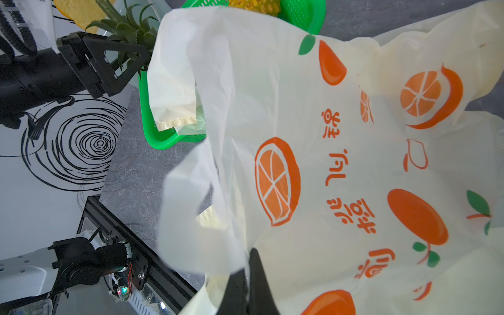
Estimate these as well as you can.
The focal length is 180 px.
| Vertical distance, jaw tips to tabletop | 21 cm |
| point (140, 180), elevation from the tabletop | 0 cm |
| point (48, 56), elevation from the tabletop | 25 cm |
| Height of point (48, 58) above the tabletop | 25 cm |
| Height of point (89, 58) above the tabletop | 22 cm |
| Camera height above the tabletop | 30 cm |
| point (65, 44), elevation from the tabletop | 24 cm |
